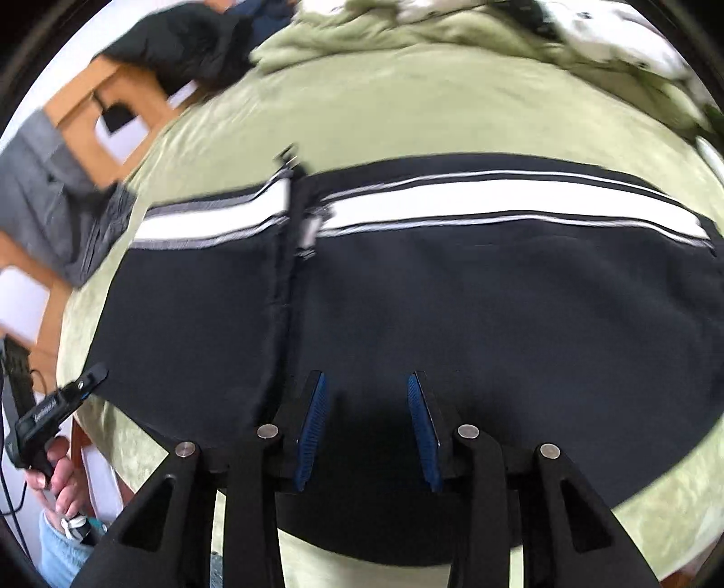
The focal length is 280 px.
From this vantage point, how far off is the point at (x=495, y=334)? Around 13.9 centimetres.
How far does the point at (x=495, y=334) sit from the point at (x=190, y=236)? Around 27.1 centimetres.
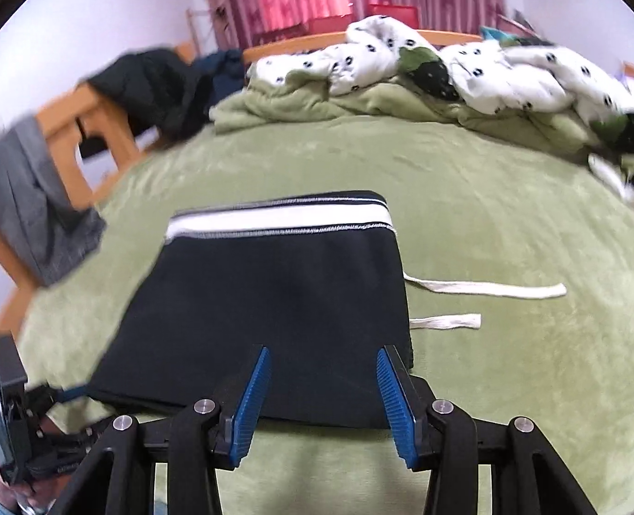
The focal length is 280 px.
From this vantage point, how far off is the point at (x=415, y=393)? Around 7.9 centimetres.
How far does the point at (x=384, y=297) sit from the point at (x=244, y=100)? Around 82.4 centimetres.
